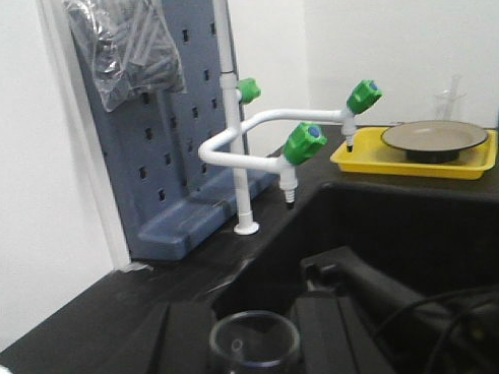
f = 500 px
Would the green-capped tap at column 303, row 142 go between two walls 1.1 in apart? Yes or no?
Answer:
No.
Between the yellow tray and the green-capped tap at column 303, row 142, which is at greater depth?
Answer:
The yellow tray.
